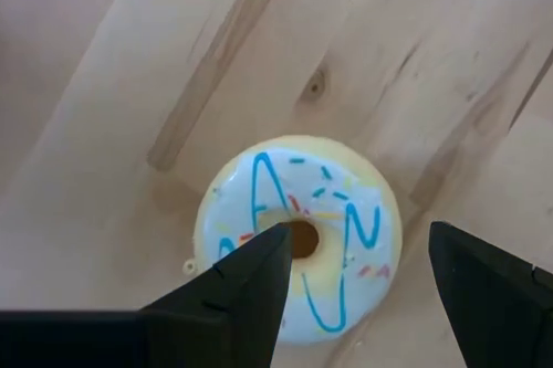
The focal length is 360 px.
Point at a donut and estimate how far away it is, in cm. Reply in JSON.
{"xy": [299, 181], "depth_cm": 13.0}
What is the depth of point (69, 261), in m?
0.161
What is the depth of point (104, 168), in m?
0.158
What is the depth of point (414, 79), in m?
0.157
